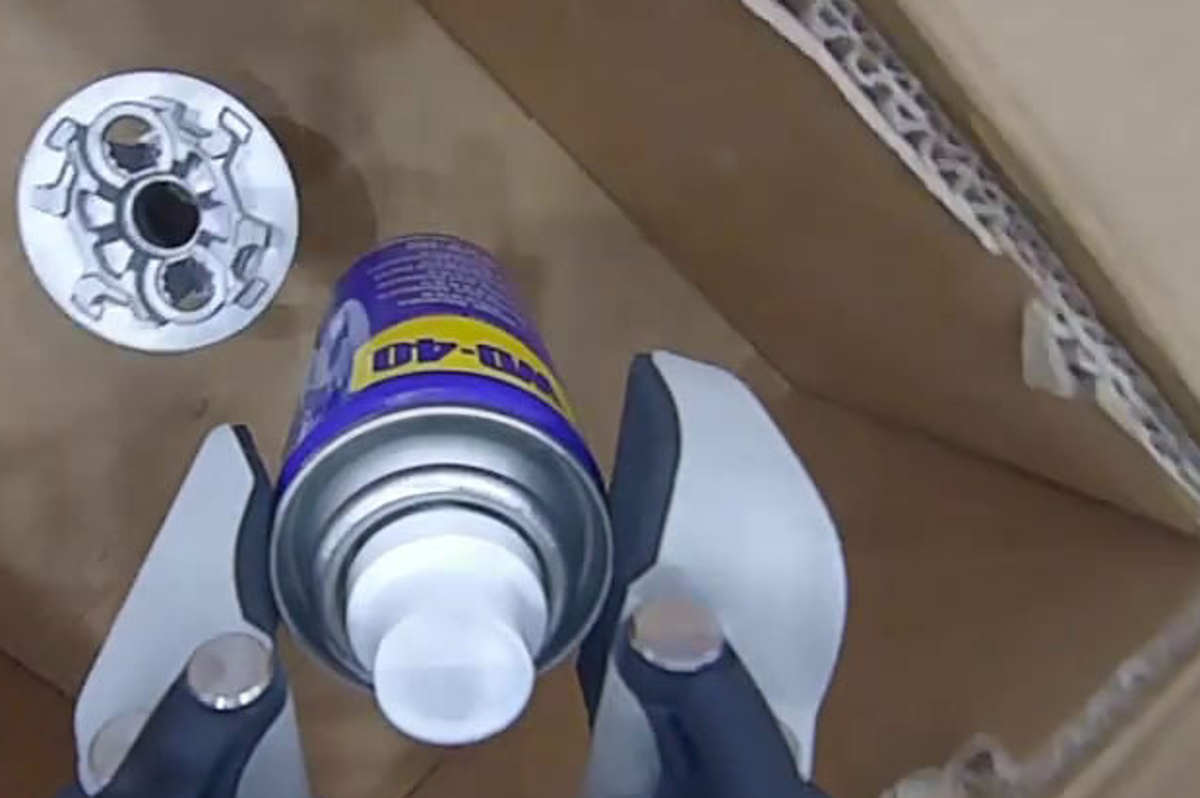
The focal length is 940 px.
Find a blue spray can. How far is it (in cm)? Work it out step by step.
Location: (441, 516)
Edge pixels: (288, 447), (610, 535)
Size in pixels = sqrt((610 - 288)^2 + (535 - 447)^2) = 334 px
Actual size ≈ 3.8 cm
Depth = focal length * actual size / size in pixels = 940 * 3.8 / 334 = 10.7 cm
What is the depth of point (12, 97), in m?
0.24
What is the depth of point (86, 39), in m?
0.24
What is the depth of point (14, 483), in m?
0.27
